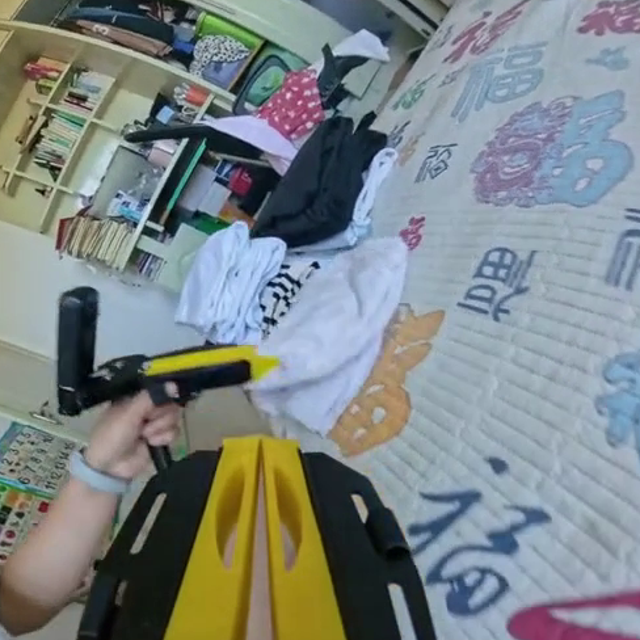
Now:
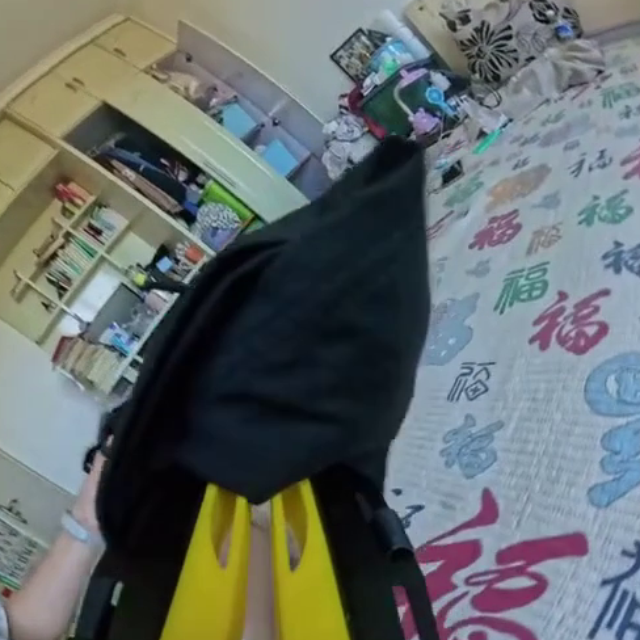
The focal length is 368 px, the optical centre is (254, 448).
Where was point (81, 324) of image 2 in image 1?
[84, 200]
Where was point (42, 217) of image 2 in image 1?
[17, 101]
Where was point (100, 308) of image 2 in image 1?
[101, 178]
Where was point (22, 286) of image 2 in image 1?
[12, 179]
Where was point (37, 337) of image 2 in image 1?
[39, 226]
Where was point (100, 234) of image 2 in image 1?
[85, 100]
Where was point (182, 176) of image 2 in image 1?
[169, 16]
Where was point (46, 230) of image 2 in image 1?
[24, 113]
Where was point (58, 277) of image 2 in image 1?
[47, 158]
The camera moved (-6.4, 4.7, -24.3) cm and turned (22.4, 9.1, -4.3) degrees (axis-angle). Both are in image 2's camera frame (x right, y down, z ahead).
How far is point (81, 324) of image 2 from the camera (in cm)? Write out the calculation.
Same point in image 1: (84, 200)
Lens distortion: too large to triangulate
Depth by eye ≈ 244.7 cm
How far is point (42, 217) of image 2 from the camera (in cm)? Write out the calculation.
Same point in image 1: (17, 101)
Lens distortion: too large to triangulate
Depth by eye ≈ 220.6 cm
